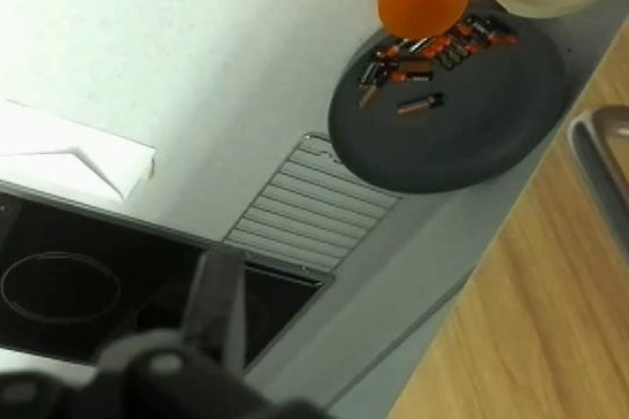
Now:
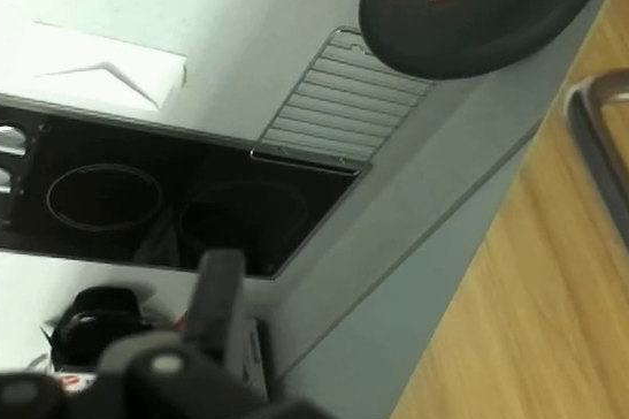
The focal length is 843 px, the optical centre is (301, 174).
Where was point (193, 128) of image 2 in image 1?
[157, 222]
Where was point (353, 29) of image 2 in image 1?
[322, 135]
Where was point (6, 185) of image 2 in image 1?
out of view
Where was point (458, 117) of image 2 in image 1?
[423, 235]
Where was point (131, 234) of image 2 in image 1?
[83, 331]
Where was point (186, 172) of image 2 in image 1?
[146, 267]
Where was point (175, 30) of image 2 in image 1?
[146, 121]
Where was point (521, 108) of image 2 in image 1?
[485, 228]
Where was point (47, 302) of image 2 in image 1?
out of view
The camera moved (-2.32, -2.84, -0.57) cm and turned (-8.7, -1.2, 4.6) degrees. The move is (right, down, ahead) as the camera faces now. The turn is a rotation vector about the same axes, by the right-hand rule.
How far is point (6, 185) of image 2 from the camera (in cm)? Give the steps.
Same point in image 1: out of view, so can't triangulate
Depth by eye ≈ 105.7 cm
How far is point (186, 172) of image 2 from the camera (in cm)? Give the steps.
Same point in image 1: (146, 267)
Lens distortion: small
With the camera's turn undone = (146, 267) rotated by (8.7, 1.2, -4.6) degrees = (168, 150)
Parallax in y = 150 - 172 = -22 px
Pixels from centre = 150 - 174 = -24 px
Depth = (focal length * move down - pixels from centre * move ahead) / parallax = (843 * (-2.84) - (-24) * (-0.57)) / (-22) = (-2394.12 - 13.68) / (-22) = -2407.8 / (-22) = 109.4 cm
